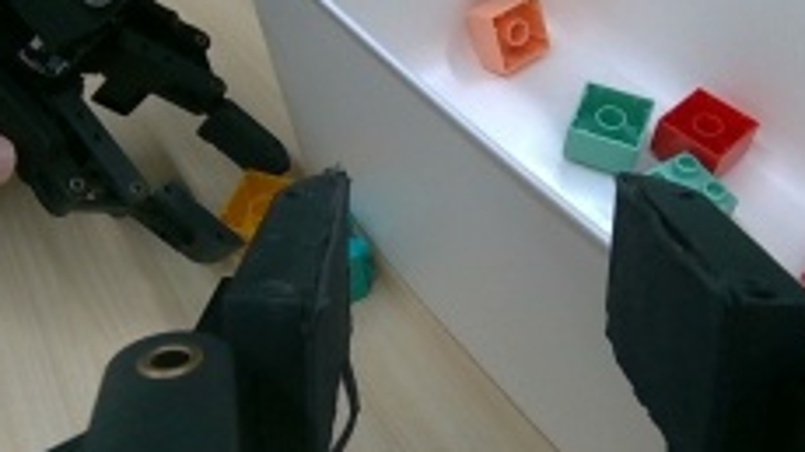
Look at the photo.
**Question:** Check this for me: is the green square plastic brick seen at (610, 124) wider than 2 centimeters? (Y/N)
**Answer:** Y.

**Question:** With the gripper camera fixed, should the green square plastic brick seen at (610, 124) be shifted right or left to centre it horizontally?
**Answer:** Left.

